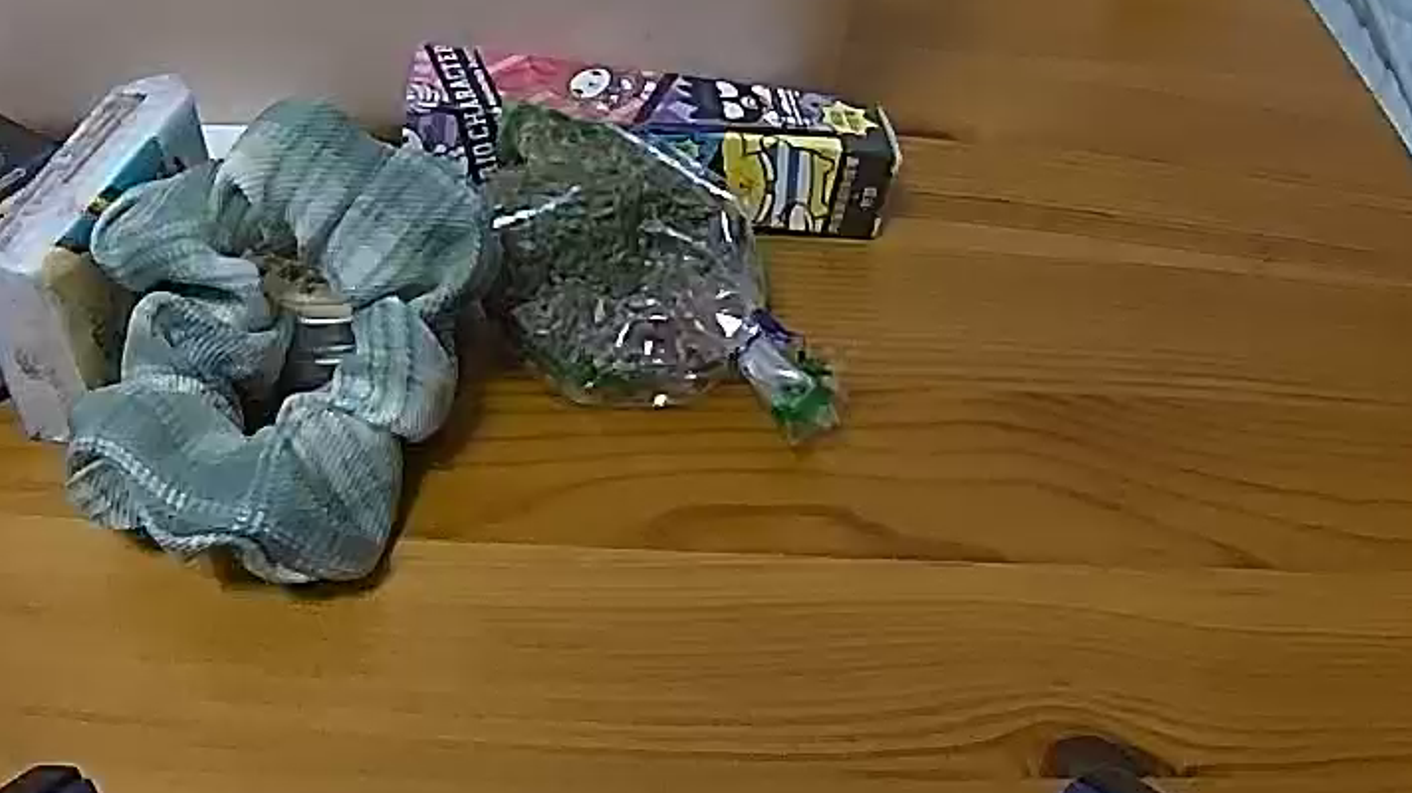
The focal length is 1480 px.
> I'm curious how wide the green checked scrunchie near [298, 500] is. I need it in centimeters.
~6.7 cm
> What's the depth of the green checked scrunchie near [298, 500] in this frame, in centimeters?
~25.2 cm
